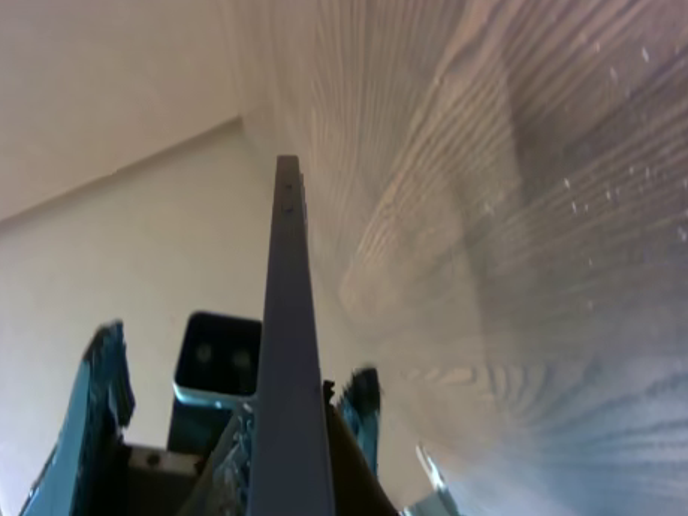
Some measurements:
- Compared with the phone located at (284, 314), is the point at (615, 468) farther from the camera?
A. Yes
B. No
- A. Yes
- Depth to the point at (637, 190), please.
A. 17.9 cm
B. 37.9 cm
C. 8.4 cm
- A. 17.9 cm
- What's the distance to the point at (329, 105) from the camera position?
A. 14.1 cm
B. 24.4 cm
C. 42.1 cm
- C. 42.1 cm
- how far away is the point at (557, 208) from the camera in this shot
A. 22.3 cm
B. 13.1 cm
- A. 22.3 cm
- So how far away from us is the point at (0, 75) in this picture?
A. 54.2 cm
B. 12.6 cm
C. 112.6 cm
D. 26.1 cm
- A. 54.2 cm
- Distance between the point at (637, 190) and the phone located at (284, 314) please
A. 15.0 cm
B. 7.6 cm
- A. 15.0 cm
